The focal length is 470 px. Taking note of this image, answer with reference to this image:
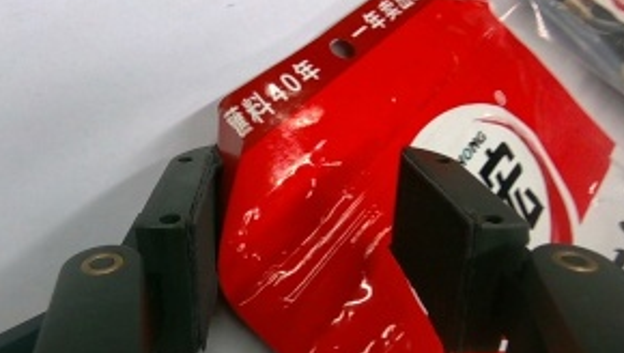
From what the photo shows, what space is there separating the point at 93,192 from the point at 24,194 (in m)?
0.01

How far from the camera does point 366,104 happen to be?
0.443 feet

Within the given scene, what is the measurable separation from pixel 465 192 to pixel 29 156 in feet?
0.29

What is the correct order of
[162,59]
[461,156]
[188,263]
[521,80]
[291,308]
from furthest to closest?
[521,80], [461,156], [162,59], [291,308], [188,263]

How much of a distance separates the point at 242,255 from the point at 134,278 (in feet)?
0.11

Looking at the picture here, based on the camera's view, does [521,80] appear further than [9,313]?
Yes

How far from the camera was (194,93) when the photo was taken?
12.0 cm

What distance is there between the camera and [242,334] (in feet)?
0.32

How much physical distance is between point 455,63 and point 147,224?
0.412 feet

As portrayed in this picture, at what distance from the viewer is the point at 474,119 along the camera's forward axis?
0.15 meters

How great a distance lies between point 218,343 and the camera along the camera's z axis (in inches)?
3.75

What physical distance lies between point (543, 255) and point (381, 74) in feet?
0.27

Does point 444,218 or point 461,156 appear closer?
point 444,218

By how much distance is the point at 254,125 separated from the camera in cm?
11.4

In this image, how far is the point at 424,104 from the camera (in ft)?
0.48

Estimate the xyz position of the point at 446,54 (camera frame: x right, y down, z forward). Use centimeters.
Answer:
(4.5, -4.0, 16.3)

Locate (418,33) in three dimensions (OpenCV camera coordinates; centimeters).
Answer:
(3.5, -4.7, 16.0)

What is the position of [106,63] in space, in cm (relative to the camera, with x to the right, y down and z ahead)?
(-5.1, -2.8, 11.3)

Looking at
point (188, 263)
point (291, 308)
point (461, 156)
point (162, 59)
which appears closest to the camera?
point (188, 263)

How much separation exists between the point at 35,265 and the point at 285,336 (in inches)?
2.06

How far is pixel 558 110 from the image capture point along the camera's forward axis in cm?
18.1

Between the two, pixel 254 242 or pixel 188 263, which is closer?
pixel 188 263

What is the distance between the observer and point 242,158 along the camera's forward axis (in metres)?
0.11
